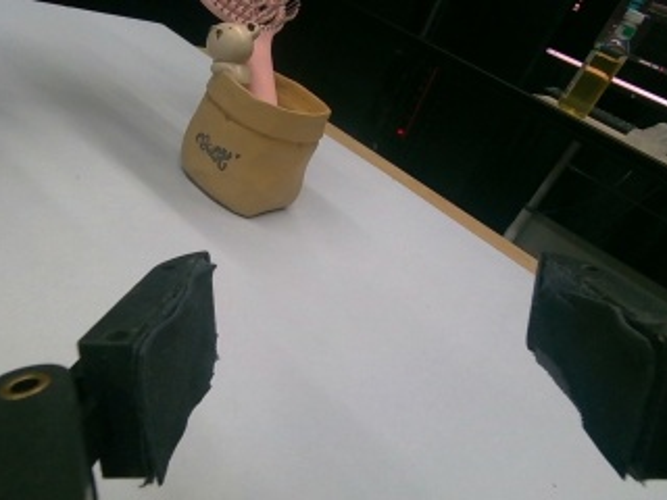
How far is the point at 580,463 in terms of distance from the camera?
0.227m

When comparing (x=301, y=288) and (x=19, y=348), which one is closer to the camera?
(x=19, y=348)

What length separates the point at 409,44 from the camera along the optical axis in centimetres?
112.3

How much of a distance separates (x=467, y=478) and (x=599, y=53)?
1195 millimetres

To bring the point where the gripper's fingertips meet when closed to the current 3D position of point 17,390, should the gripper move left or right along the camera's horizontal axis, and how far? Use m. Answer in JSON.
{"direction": "left", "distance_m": 0.050}

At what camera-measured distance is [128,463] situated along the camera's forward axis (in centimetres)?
6.5

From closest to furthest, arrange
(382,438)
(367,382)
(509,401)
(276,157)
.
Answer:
(382,438) → (367,382) → (509,401) → (276,157)

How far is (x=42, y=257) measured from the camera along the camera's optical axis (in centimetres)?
20.4

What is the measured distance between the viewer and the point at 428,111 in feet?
5.819

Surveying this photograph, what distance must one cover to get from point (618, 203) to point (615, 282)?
1.700 metres

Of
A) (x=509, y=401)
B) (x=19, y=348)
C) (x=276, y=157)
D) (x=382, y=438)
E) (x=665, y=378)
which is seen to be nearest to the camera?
(x=665, y=378)

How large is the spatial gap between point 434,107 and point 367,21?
663 mm

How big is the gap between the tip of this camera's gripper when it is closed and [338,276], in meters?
0.170

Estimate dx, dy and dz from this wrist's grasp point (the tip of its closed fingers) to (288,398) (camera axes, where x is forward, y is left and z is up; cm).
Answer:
(7.9, 2.7, -5.7)

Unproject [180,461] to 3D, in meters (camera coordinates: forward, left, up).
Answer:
(0.154, 0.052, -0.072)

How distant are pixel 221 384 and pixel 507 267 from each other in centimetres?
28.9

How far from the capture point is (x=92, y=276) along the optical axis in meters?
0.206

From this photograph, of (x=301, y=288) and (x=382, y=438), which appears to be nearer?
(x=382, y=438)

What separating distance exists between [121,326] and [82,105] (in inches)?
13.12

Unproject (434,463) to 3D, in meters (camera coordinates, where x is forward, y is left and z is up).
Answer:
(0.193, -0.043, -0.091)

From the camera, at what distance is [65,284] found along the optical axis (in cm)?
19.6

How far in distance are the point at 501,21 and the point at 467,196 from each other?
600 millimetres

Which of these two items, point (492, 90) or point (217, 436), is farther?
point (492, 90)

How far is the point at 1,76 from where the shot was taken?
0.324m

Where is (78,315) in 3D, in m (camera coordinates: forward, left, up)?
(0.186, 0.105, -0.027)

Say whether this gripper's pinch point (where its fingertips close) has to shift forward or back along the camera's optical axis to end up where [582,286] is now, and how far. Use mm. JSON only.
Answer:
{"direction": "back", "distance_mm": 33}

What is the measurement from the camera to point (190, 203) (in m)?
0.285
